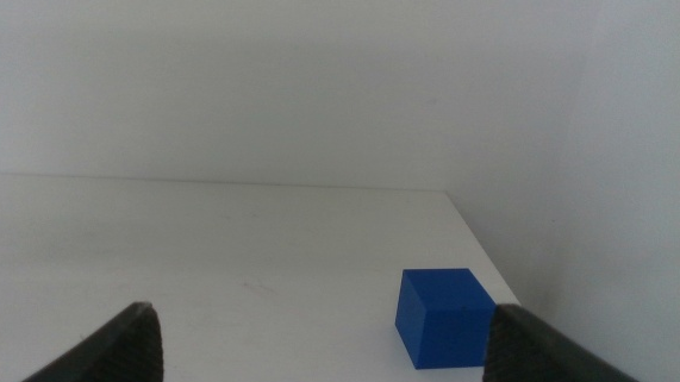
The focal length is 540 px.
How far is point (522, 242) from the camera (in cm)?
70.7
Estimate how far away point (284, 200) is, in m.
0.633
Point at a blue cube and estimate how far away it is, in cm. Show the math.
Pixel: (445, 307)
Edge pixels: (445, 269), (445, 367)
Size in the image = 367 - 269 = 98 px
Actual size ≈ 6.8 cm
Distance = focal length · actual size / size in the image = 540 · 6.8 / 98 = 37.5 cm
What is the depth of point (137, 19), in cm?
59.0
